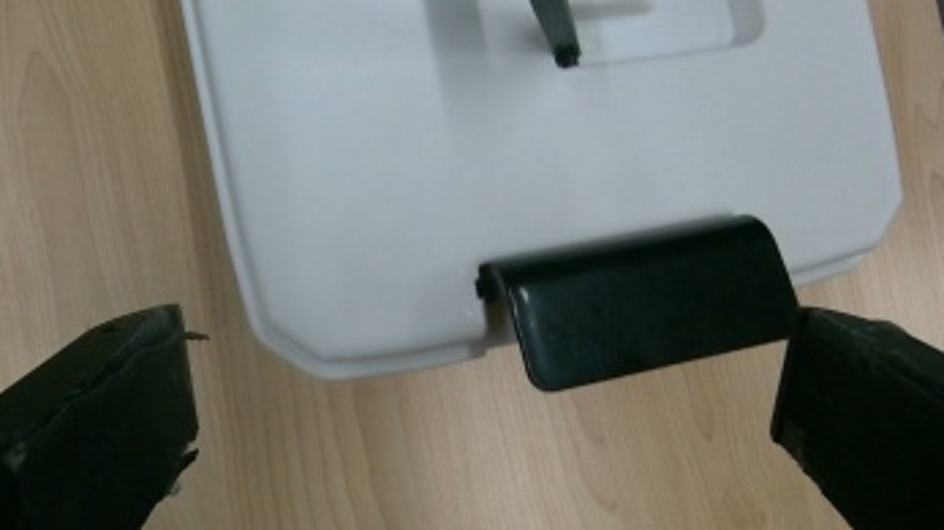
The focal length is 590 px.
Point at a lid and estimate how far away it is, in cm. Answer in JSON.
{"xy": [431, 169], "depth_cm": 13.8}
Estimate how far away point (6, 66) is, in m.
0.265
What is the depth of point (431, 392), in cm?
28.2
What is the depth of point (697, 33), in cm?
15.6
